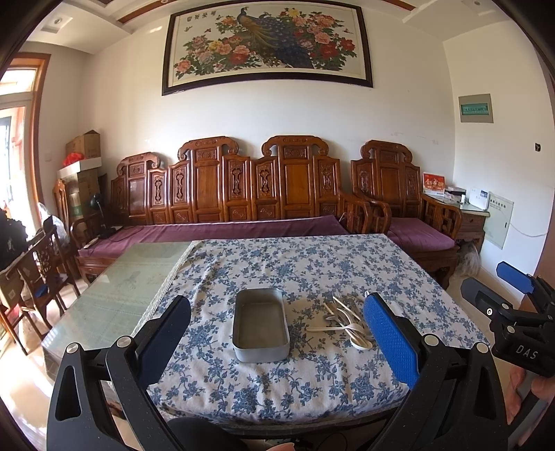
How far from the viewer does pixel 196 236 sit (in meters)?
1.371

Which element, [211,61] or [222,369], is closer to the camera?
[222,369]

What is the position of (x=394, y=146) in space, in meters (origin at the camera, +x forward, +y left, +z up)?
(1.545, -1.025, 0.783)

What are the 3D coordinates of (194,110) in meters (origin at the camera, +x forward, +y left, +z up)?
(1.463, 0.696, 1.054)

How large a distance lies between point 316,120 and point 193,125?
1018 millimetres

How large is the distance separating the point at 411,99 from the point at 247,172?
169.8cm

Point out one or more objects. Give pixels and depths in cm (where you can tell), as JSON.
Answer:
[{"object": "carved wooden sofa", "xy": [242, 187], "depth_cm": 162.2}, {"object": "glass-topped table", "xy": [114, 288]}, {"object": "blue floral tablecloth", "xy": [312, 263], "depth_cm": 80.4}, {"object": "grey metal tin", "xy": [260, 324], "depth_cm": 51.9}]

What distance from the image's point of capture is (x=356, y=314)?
0.527m

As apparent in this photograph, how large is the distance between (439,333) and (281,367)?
430 mm

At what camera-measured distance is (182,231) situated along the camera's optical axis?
146.6cm

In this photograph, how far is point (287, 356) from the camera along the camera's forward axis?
421 millimetres

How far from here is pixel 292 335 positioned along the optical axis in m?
0.484

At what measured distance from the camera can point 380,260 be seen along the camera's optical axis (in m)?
0.804

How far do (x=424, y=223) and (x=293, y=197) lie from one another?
1.114 m

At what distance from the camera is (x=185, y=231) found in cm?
146.5

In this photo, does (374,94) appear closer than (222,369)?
No

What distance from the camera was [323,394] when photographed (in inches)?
12.86

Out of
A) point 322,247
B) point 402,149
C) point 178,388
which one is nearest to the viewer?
point 178,388
